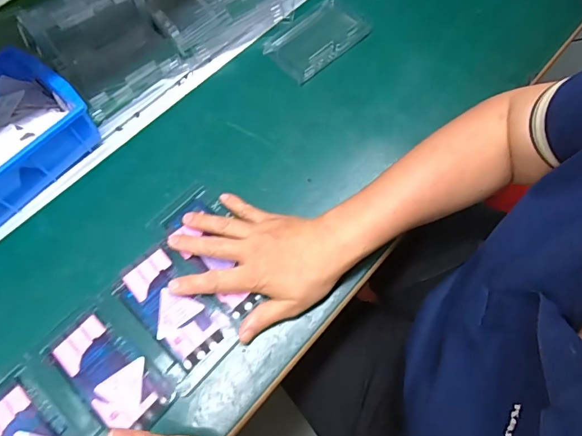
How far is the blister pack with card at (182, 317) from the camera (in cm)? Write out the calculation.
Edges: (134, 263), (214, 366)
True size ≈ 12.1 cm
Size in the image = √((214 - 134)² + (366 - 263)²) = 130 px
Focal length ≈ 420 px
Depth = focal length · true size / size in the image = 420 · 12.1 / 130 = 39.1 cm
